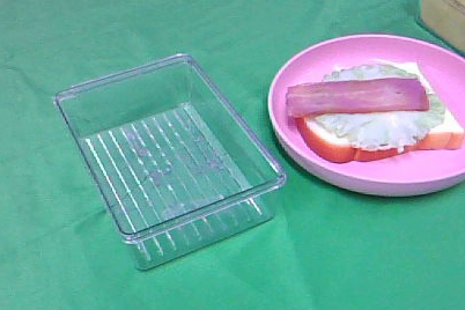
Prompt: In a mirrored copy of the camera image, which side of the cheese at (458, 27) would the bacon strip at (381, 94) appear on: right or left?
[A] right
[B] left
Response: A

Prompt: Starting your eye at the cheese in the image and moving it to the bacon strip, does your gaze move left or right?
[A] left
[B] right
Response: A

